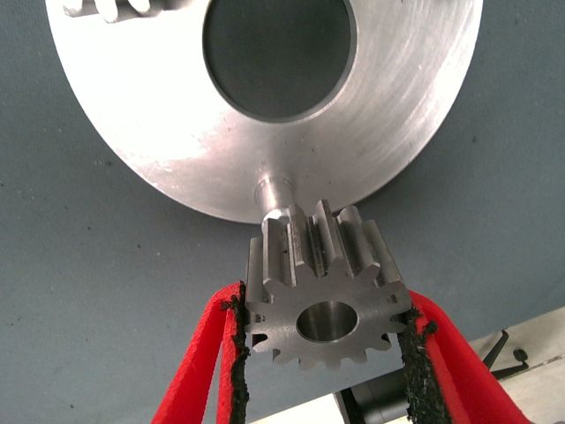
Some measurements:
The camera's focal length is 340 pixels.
<question>Depth-wise, which is further back, the bore at pixel (327,321) or the shiny round plate at pixel (159,132)?</question>
<answer>The shiny round plate</answer>
<question>Which one is more in the foreground, the bright silver gear at pixel (323,287) or the carrier pin at pixel (275,193)?</question>
<answer>The bright silver gear</answer>
<question>Camera distance of the spot at pixel (507,40) (mm)? A rough figure will do. Write numbers in words.</question>
<answer>One hundred twenty-seven millimetres</answer>
<question>In this photo, does the spot at pixel (282,93) lie less than 200 millimetres from the point the shot was taken from? Answer yes or no.</question>
<answer>Yes</answer>
<question>depth from camera for the spot at pixel (78,370)
Measure in mm. A rough figure will do. Write numbers in words.</question>
<answer>One hundred eighty-six millimetres</answer>
<question>In this image, is the spot at pixel (368,45) over 50 millimetres away from the camera? Answer yes or no.</question>
<answer>Yes</answer>
